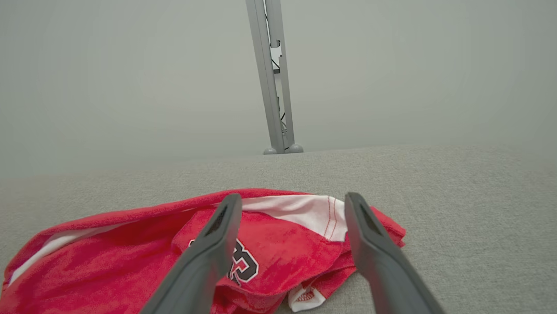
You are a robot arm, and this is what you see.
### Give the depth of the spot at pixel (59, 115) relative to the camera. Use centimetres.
about 72.2 centimetres

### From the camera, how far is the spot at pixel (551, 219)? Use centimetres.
about 22.6 centimetres

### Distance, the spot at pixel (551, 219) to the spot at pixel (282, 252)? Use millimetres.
about 269 millimetres

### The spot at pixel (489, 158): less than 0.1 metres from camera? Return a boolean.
false

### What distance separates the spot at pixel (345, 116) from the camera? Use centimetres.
about 66.9 centimetres

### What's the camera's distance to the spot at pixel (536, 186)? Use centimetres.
about 27.1 centimetres

